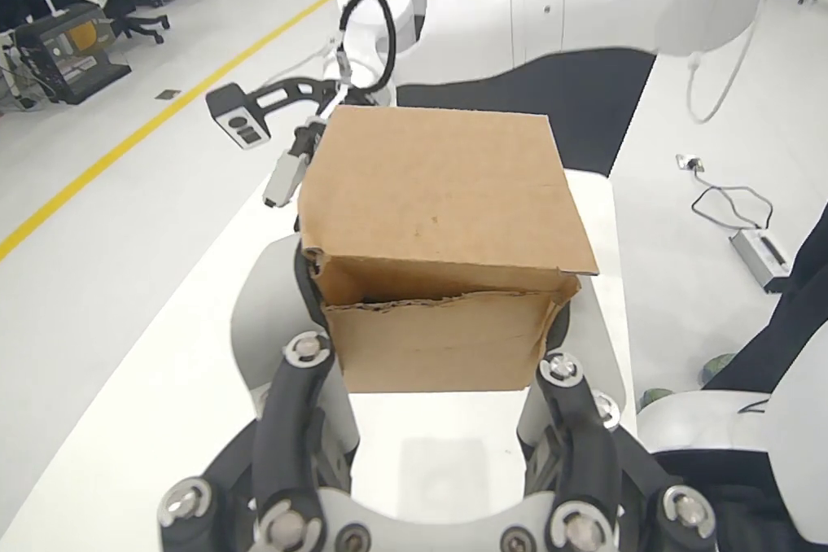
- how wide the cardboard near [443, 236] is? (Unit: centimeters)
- 7.3 centimetres.
